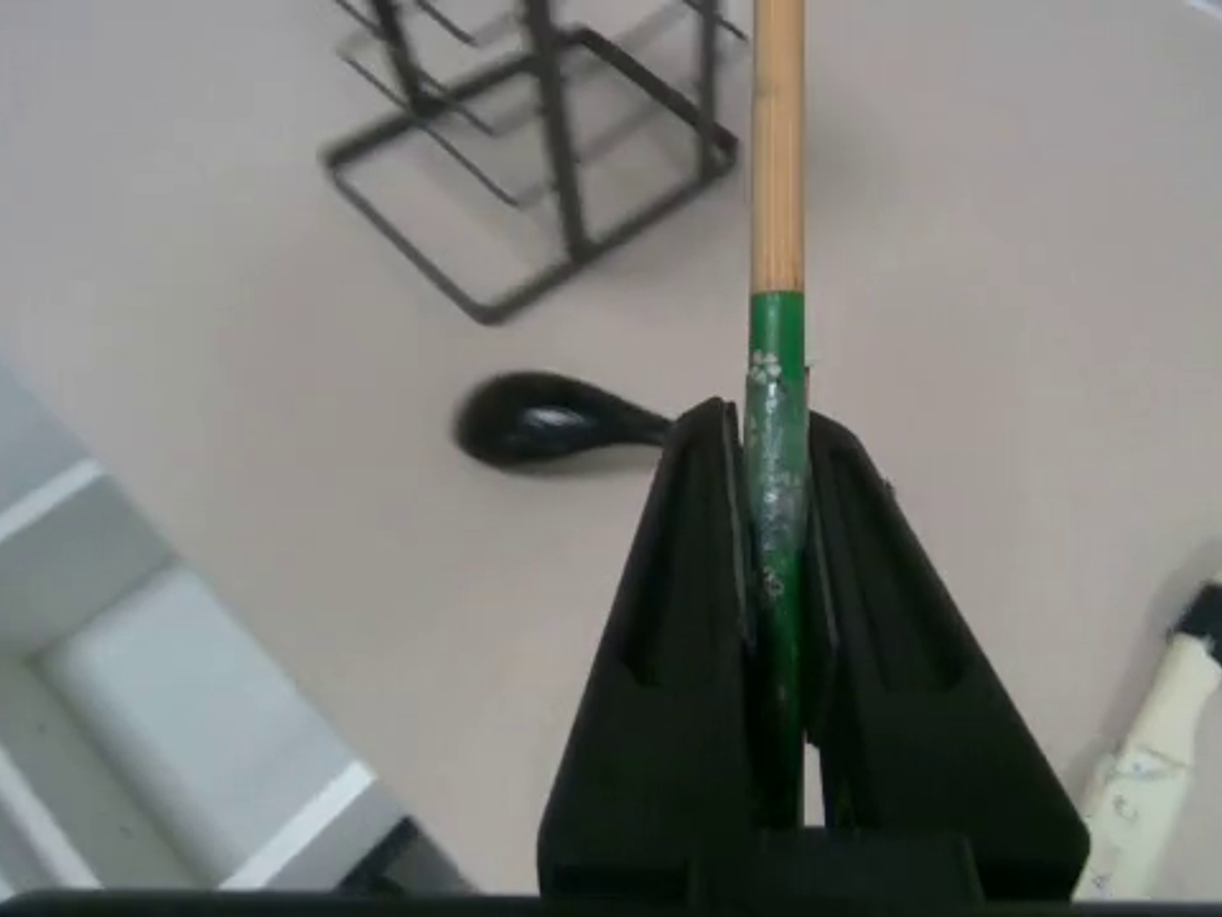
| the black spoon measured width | 0.030 metres |
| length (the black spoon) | 0.067 metres |
